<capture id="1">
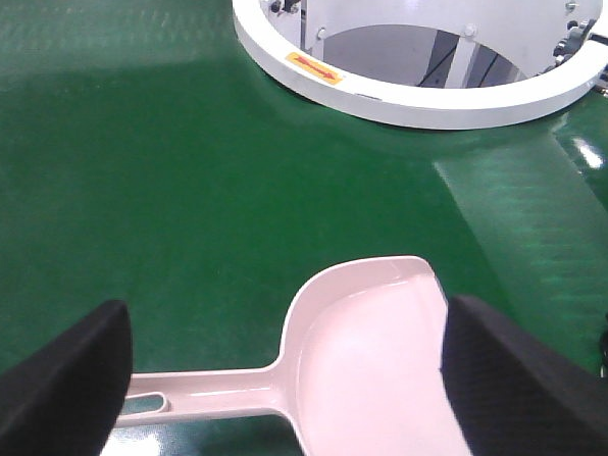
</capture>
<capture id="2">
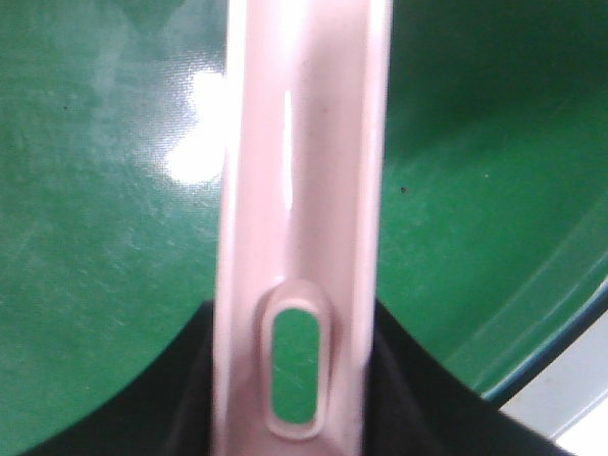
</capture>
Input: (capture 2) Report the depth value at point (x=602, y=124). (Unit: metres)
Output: around 0.181 m
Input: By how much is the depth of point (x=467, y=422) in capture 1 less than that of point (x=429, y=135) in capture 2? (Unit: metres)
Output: 0.082 m
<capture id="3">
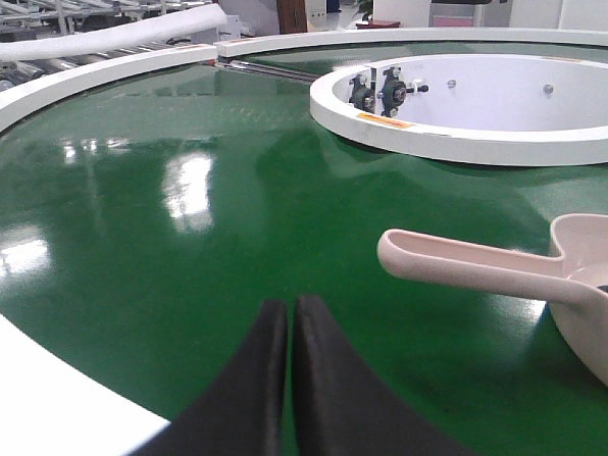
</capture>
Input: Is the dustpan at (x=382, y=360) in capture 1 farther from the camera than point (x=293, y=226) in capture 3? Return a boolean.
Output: false
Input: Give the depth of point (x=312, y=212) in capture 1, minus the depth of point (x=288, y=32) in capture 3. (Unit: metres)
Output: -1.453 m
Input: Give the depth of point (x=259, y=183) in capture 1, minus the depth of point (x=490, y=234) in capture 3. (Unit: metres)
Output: 0.075 m
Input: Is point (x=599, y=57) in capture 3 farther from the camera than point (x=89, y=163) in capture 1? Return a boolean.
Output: true
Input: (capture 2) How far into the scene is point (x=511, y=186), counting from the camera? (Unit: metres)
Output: around 0.196 m
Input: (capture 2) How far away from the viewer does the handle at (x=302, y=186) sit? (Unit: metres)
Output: around 0.116 m
